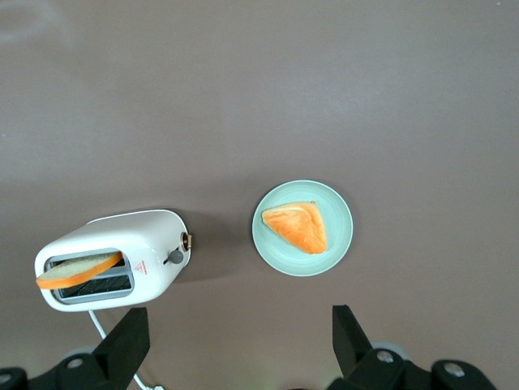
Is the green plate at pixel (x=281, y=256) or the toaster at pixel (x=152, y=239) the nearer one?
The toaster, it seems.
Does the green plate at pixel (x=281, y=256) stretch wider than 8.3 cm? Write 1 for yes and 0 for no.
1
